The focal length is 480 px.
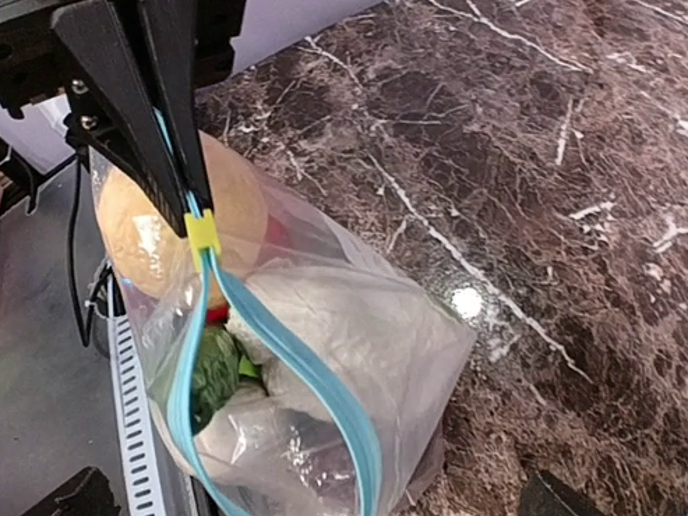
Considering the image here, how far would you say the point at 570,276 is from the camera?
1.069ft

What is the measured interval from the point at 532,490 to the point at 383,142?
1.290ft

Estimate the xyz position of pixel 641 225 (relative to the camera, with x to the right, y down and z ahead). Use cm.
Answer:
(23.2, -2.6, 32.4)

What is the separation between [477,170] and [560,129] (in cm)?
9.0

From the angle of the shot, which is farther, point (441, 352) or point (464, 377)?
point (464, 377)

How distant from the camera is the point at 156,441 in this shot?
0.360m

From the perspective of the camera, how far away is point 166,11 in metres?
0.128

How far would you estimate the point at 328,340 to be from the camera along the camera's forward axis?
6.33 inches

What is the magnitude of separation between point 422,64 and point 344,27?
0.504 ft

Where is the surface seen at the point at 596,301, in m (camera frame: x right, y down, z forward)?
(0.181, 0.031, 0.310)

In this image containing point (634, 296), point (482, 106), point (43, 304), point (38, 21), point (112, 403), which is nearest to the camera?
point (38, 21)

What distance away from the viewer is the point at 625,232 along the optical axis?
326 millimetres

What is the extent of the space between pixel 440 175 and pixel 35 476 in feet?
1.620

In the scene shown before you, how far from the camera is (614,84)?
15.65 inches

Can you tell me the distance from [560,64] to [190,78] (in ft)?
1.404

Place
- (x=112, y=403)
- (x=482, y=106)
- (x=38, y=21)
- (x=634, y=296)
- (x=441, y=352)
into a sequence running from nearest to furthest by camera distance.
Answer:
1. (x=38, y=21)
2. (x=441, y=352)
3. (x=634, y=296)
4. (x=112, y=403)
5. (x=482, y=106)

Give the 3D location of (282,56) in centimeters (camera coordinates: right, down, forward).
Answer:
(-7.9, -26.6, 59.0)

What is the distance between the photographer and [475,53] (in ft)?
1.565

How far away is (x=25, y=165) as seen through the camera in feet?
2.054

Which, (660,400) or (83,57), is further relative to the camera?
(660,400)

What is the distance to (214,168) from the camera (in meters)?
0.195

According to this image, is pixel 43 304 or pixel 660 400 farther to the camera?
pixel 43 304

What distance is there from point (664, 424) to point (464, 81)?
0.366 metres
